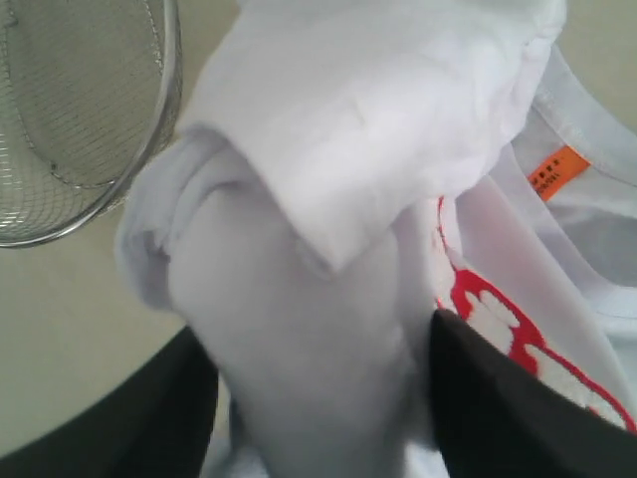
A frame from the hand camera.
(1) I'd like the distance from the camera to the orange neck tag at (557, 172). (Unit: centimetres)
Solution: ~24.8 cm
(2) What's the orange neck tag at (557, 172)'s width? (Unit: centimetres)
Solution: ~1.6 cm
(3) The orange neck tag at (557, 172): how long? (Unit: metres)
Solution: ~0.027 m
